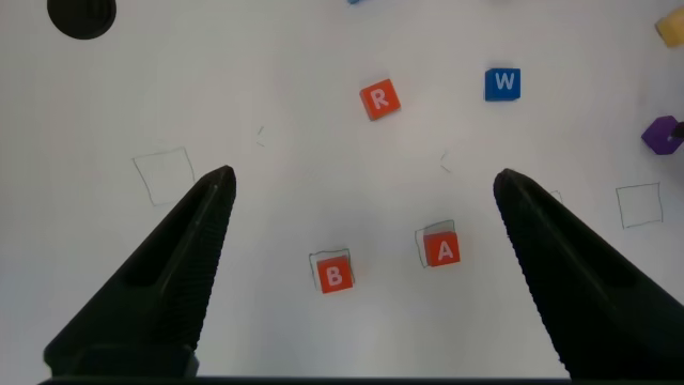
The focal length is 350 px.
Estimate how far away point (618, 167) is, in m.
0.371
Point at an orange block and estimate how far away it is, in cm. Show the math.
Pixel: (378, 95)
Edges: (364, 106), (395, 93)
Span in pixels = √((395 - 364)² + (106 - 93)²) = 34 px
True span ≈ 3.2 cm
Distance from the camera = focal length · true span / span in pixels = 350 · 3.2 / 34 = 32.9 cm
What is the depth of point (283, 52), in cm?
33.3
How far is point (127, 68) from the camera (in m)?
0.321
